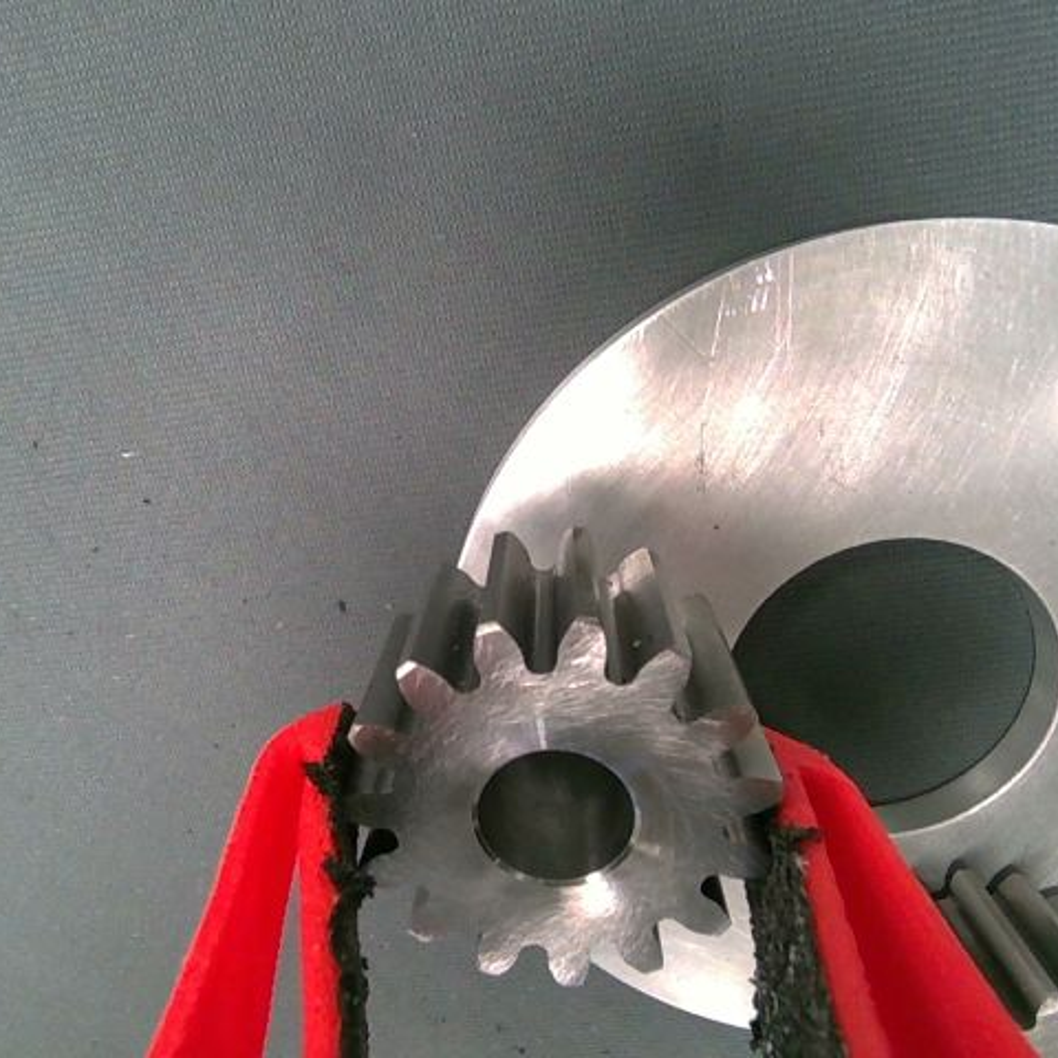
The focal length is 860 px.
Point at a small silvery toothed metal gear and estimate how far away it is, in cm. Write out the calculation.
Pixel: (567, 770)
Edge pixels: (477, 585), (634, 965)
Size in the image = √((634 − 477)² + (965 − 585)²) = 411 px
Actual size ≈ 4.2 cm
Distance from the camera = focal length × actual size ÷ size in the image = 860 × 4.2 ÷ 411 = 8.8 cm
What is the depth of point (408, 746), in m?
0.079
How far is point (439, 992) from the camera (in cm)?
16.1
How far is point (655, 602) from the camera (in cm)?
8.3
